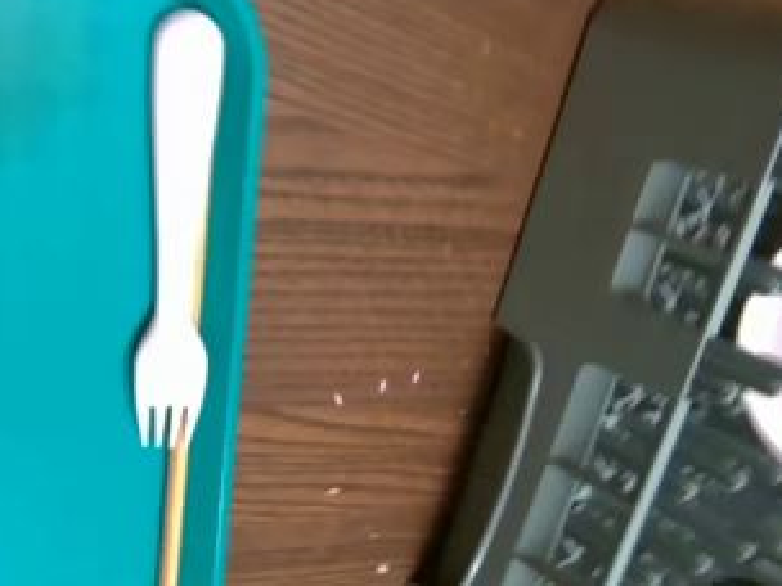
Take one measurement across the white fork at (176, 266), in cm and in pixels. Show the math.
Actual span ≈ 15.6 cm
Edge pixels: (167, 445), (189, 12)
Span in the image = sqrt((189 - 167)^2 + (445 - 12)^2) = 434 px
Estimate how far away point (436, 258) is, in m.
0.380
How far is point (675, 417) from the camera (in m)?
0.351
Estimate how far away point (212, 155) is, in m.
0.284
